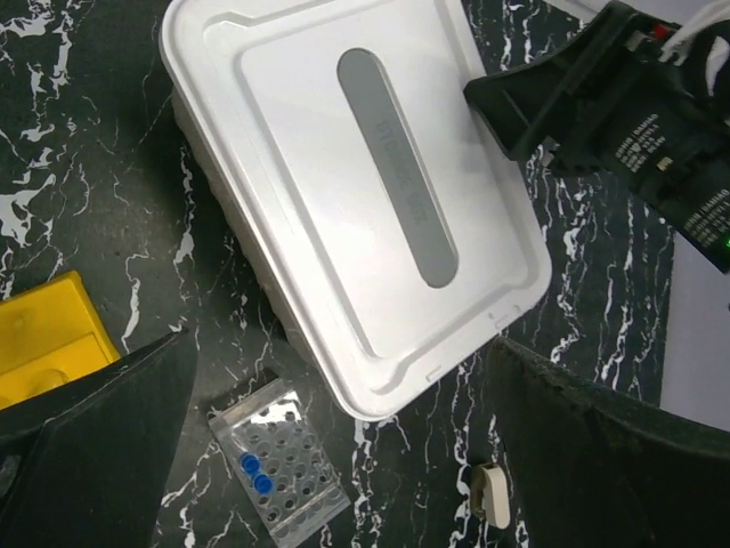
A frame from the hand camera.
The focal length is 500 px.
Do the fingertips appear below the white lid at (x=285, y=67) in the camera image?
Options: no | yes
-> yes
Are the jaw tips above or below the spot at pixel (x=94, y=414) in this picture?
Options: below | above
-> above
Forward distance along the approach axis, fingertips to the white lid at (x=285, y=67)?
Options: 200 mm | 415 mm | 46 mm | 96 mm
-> 200 mm
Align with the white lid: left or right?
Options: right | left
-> left
